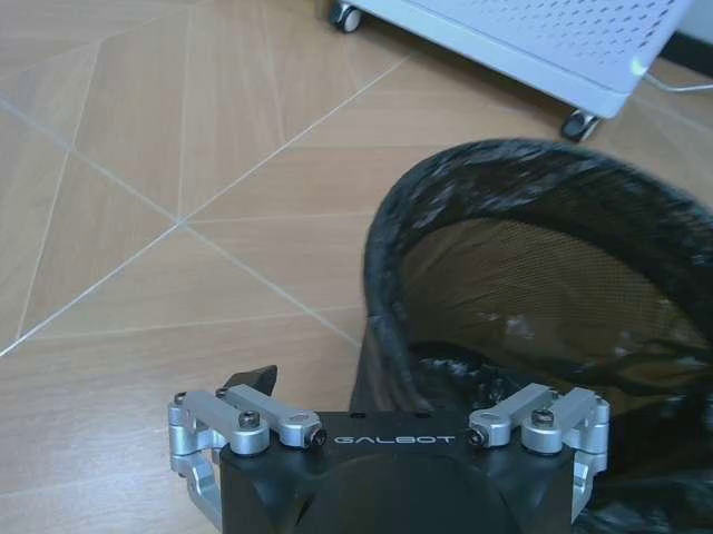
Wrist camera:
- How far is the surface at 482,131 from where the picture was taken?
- 73.9 centimetres
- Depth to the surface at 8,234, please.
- 49.3 centimetres
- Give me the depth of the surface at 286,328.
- 47.4 centimetres
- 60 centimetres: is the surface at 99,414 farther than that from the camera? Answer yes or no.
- no
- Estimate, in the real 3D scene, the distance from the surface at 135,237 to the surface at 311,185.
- 23.3 centimetres
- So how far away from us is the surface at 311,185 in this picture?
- 60.7 centimetres
